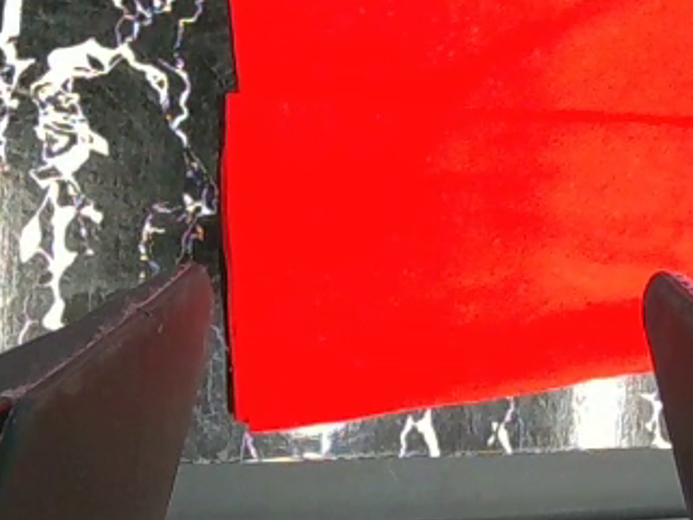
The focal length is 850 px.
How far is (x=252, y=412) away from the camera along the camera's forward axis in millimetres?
341

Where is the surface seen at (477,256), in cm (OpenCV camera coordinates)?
(5.6, -0.2, 35.8)

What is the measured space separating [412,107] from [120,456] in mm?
258

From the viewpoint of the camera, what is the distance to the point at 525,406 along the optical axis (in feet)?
1.235

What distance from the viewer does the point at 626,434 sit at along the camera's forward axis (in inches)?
15.34

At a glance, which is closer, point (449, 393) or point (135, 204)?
point (135, 204)

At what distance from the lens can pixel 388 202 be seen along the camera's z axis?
0.348 meters

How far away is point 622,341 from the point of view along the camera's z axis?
0.373 m

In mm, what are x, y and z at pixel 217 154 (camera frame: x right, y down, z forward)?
(-50, -42, 336)

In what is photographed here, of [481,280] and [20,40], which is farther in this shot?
[481,280]

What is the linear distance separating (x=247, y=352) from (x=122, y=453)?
0.224m

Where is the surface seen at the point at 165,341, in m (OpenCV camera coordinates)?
(-0.026, 0.012, 0.129)

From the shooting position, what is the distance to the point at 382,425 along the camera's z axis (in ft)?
1.185

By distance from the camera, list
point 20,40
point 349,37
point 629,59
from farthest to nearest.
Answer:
point 629,59, point 349,37, point 20,40

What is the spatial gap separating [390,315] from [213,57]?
0.125 m

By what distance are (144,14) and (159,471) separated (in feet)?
0.777

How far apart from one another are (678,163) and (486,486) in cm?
17.1

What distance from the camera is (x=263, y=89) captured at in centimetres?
33.5

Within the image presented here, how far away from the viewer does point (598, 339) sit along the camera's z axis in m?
0.370

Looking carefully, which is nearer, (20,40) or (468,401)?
(20,40)

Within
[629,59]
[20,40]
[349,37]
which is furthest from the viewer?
[629,59]

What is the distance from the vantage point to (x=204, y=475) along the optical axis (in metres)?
0.351

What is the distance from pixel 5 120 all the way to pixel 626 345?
0.271 meters
